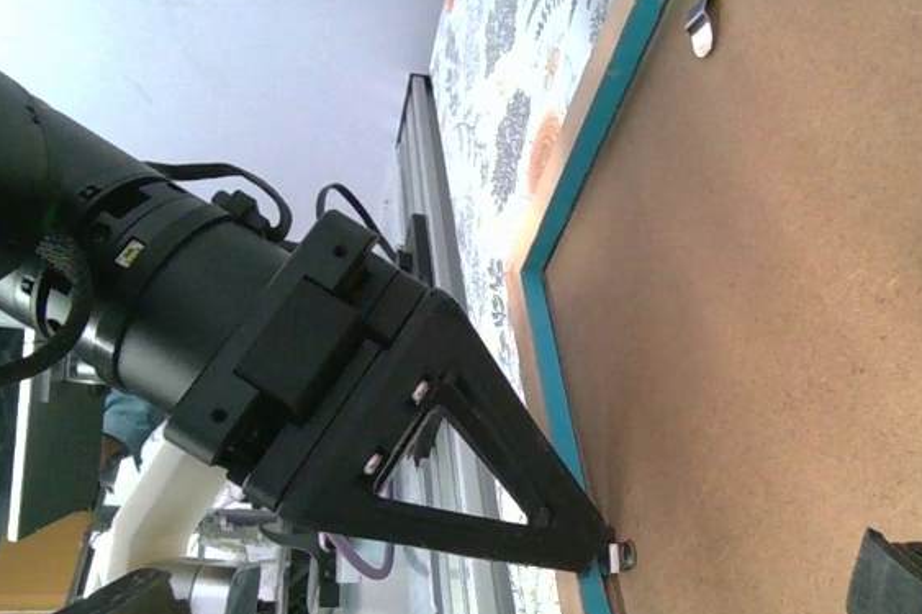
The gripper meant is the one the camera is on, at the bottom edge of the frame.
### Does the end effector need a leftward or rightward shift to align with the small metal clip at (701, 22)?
The answer is right.

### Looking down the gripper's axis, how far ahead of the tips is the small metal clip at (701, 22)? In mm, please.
Roughly 124 mm.

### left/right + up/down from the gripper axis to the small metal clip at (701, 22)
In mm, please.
Shift 43 mm to the right and 72 mm up.

